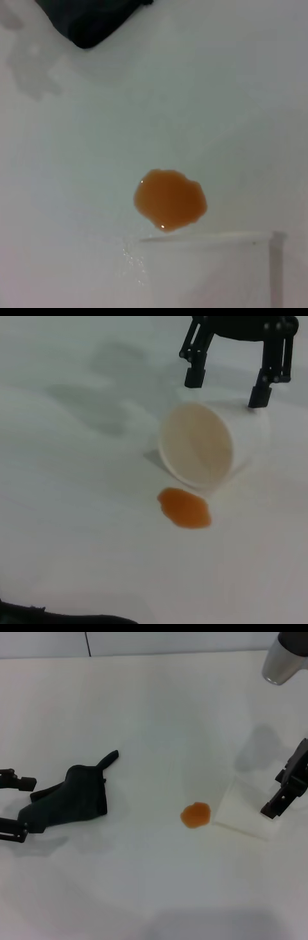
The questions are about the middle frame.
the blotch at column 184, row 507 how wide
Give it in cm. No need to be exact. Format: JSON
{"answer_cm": 4}
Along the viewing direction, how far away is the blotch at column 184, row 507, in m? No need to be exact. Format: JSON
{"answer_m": 0.39}
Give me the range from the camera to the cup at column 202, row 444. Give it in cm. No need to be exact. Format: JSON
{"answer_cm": 42}
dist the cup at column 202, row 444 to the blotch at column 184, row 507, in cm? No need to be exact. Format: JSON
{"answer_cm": 6}
